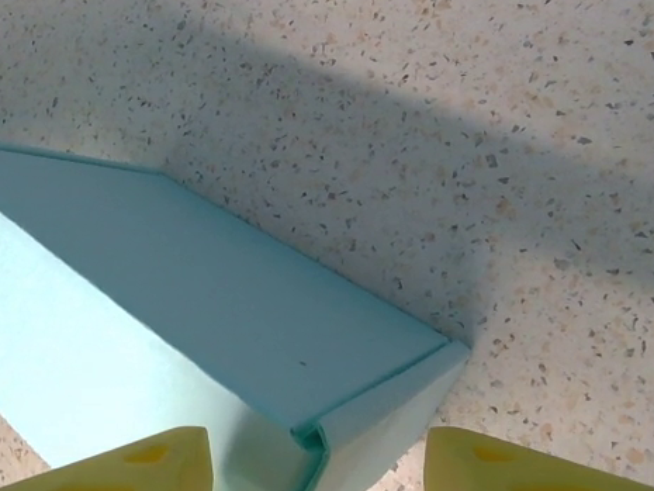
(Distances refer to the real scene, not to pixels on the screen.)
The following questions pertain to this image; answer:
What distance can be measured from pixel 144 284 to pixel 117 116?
16.6cm

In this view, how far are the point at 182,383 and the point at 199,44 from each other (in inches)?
7.31

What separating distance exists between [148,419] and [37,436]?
32 millimetres

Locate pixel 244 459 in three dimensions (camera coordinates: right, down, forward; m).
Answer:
(-0.014, 0.037, 0.094)

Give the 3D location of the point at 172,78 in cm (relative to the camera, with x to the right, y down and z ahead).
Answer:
(-7.0, -7.6, 24.8)

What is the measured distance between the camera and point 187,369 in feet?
0.33

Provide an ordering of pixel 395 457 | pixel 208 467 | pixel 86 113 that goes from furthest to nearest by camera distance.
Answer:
pixel 86 113 > pixel 395 457 > pixel 208 467

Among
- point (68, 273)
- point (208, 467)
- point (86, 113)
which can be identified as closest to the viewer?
point (208, 467)

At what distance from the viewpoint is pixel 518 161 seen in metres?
0.18

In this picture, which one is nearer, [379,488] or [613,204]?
[613,204]

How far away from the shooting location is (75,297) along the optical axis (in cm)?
11.4

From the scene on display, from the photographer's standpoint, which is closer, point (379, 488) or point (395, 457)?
point (395, 457)

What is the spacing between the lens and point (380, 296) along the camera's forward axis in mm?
198

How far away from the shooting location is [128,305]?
11.0 centimetres

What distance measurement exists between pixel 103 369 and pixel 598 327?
14.0 cm

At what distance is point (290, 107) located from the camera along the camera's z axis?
220 mm

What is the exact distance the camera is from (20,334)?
0.395 feet

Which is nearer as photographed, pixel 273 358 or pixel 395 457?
pixel 273 358

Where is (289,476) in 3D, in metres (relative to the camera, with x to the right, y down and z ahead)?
(-0.006, 0.038, 0.091)

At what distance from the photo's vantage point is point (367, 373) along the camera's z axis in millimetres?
128

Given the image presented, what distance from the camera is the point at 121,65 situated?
262 mm

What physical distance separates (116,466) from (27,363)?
58 millimetres

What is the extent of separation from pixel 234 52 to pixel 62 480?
0.654 ft
